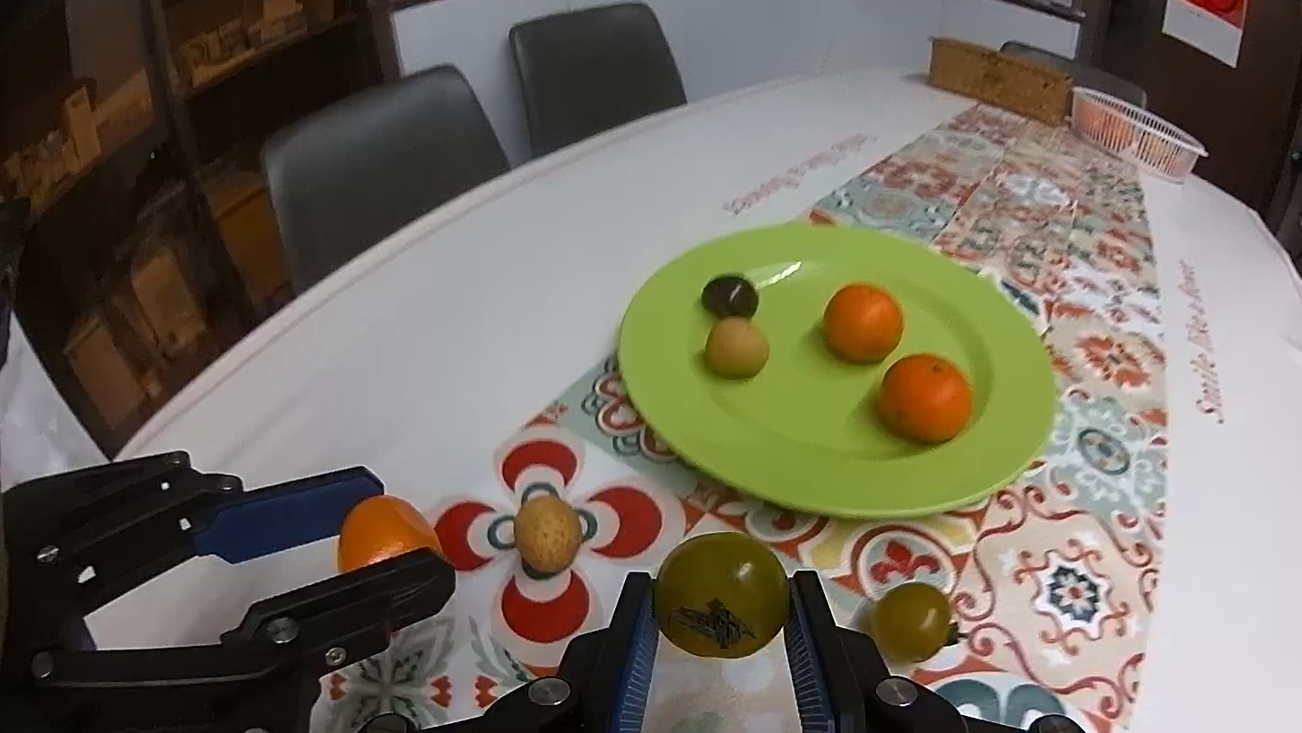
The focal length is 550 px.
The green fruit at column 720, row 591 has a width of 2.8 cm.
In reality, the orange fruit at column 859, row 320 is 3.9 cm wide.
